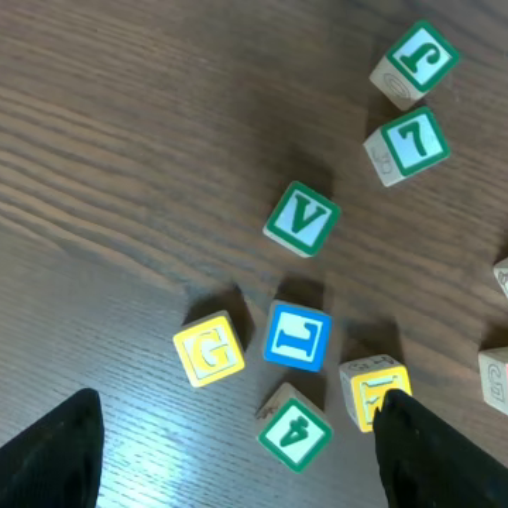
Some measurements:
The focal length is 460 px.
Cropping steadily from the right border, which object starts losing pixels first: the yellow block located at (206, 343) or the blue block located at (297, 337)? the blue block
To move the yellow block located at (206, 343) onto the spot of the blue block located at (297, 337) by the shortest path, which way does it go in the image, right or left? right
